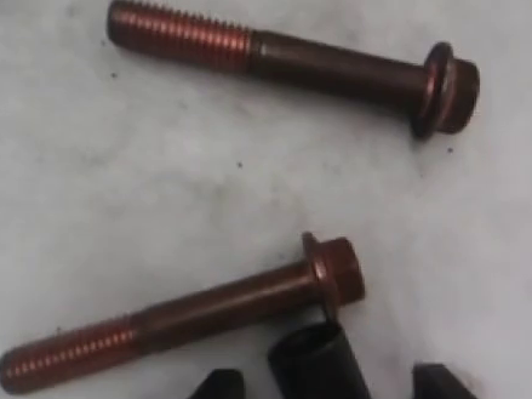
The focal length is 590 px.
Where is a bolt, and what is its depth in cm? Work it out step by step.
Location: (438, 92)
Opposite edges: (128, 49), (477, 96)
Span in the image = sqrt((477 - 128)**2 + (96 - 49)**2) = 352 px
True span ~ 7.2 cm
Distance from the camera = focal length * true span / span in the image = 590 * 7.2 / 352 = 12.1 cm
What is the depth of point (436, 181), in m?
0.144
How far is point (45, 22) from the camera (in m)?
0.123
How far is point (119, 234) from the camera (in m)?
0.132
